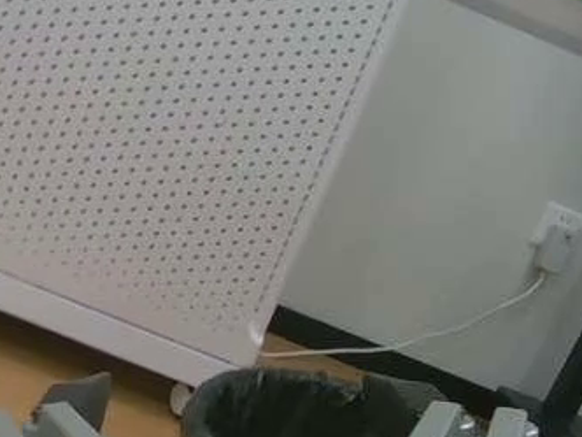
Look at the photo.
farther target (the surface at column 351, row 311, the surface at column 63, row 229): the surface at column 351, row 311
the surface at column 90, row 125–the surface at column 205, row 167 distance: 13.6cm
camera depth of the surface at column 165, row 57: 74.2cm
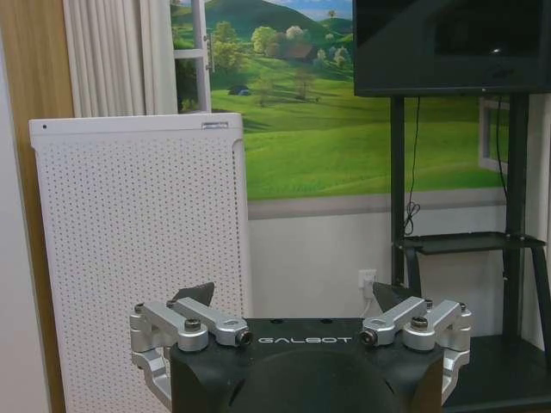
the surface at column 269, row 120–the surface at column 431, row 172 distance: 75.8cm
camera depth of the surface at column 494, row 364: 137.3cm
